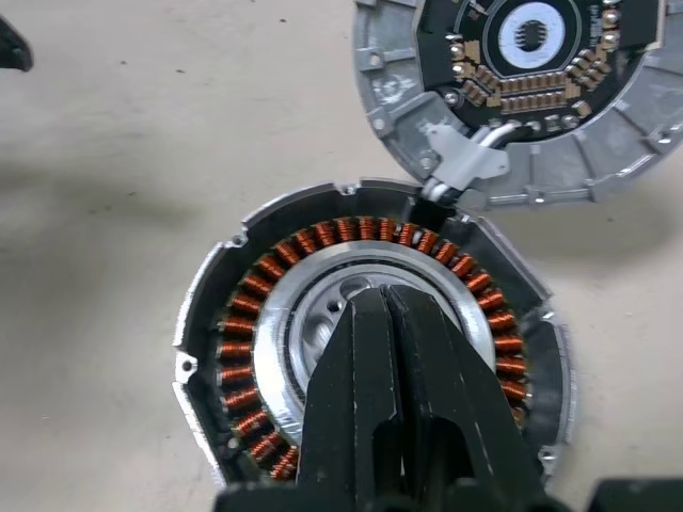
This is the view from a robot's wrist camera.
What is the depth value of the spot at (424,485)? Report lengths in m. 0.061 m.
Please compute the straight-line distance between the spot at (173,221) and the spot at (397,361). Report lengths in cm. 10.9 cm.
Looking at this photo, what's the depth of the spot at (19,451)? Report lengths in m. 0.115 m.
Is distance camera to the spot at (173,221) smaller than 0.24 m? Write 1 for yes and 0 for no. 1
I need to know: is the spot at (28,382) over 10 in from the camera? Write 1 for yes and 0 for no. 0
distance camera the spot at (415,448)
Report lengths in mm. 63 mm.
